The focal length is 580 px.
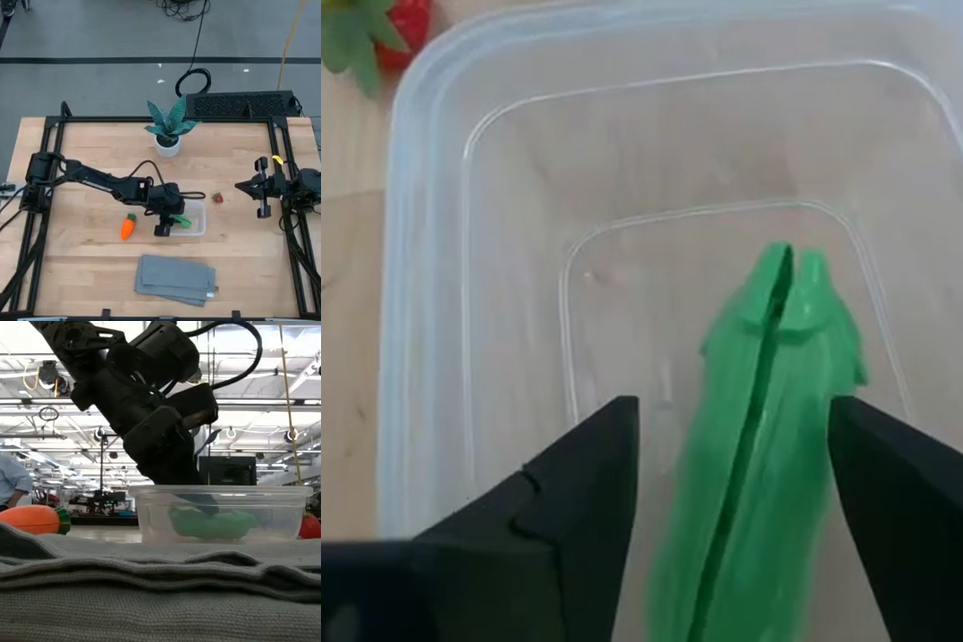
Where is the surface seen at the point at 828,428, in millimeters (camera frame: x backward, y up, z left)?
(-105, -20, -35)

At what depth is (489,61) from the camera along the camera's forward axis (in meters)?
0.12

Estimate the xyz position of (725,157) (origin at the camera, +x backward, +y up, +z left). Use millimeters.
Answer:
(-149, 42, -22)

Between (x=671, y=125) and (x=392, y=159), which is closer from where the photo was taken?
(x=392, y=159)

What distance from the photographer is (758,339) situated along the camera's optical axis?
117mm

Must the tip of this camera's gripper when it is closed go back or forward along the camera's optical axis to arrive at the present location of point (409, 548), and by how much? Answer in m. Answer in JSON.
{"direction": "back", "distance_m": 0.071}

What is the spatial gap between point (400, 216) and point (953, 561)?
0.328 feet

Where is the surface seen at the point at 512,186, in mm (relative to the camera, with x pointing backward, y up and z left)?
(-132, 30, 28)

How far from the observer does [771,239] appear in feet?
0.51

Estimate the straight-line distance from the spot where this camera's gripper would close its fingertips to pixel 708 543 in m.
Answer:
0.02

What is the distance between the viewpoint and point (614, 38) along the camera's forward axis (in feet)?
0.39

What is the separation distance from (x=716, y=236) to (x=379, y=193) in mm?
97

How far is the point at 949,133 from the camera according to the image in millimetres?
122

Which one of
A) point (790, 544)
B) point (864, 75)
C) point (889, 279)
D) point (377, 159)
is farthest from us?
point (377, 159)

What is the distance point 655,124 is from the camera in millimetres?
137

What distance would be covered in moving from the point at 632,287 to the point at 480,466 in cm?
5.8

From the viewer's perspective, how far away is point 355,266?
163 millimetres

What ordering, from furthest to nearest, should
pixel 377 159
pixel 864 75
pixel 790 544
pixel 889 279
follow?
pixel 377 159 → pixel 889 279 → pixel 864 75 → pixel 790 544

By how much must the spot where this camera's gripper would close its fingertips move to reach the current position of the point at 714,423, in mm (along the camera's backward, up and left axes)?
(-5, 0, 4)

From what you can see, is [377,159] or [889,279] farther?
[377,159]

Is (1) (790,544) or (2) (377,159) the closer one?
(1) (790,544)

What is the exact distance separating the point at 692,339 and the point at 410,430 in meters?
0.07

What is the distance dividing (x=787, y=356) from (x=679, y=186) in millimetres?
64

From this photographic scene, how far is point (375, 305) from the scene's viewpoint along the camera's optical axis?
158 mm

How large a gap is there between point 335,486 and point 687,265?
0.333ft

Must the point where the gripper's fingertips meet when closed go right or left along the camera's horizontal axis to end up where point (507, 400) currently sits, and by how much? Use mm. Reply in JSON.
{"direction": "left", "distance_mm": 52}

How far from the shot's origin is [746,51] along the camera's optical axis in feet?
0.41
